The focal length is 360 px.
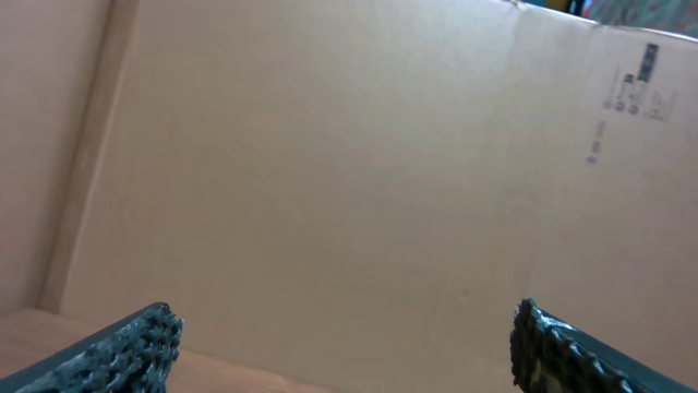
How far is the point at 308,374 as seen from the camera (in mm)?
658

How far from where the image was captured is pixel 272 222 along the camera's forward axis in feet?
2.123

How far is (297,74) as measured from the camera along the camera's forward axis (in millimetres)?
631

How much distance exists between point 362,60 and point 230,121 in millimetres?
260

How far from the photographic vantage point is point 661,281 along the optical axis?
2.049 ft

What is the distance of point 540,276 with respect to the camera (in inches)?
24.97

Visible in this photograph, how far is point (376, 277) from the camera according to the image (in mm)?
646

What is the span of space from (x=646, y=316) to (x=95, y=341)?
827 millimetres

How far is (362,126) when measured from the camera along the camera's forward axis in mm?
632

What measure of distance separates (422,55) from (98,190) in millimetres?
644

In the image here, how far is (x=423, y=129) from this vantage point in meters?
0.629

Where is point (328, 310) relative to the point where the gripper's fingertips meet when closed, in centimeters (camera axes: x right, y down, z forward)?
(-3.8, 17.5, 55.6)

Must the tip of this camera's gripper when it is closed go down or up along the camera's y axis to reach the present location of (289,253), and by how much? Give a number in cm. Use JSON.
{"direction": "down", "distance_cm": 7.0}

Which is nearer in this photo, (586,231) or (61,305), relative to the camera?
(586,231)

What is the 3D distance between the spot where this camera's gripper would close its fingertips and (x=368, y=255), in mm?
555

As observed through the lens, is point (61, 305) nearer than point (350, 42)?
No

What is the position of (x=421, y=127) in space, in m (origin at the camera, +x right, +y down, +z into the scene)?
(0.127, -0.124, 0.629)

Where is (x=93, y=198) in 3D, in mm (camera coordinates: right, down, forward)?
(-481, 2, 658)

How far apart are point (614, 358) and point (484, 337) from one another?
649 mm

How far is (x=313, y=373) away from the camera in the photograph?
65.7 cm

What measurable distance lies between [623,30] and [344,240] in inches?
24.02

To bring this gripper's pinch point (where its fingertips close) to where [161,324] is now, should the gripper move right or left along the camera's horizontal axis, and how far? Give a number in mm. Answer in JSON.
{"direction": "left", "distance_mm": 47}

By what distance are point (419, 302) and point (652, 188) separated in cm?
45.9

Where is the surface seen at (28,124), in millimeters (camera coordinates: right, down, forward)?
(-510, -114, 557)
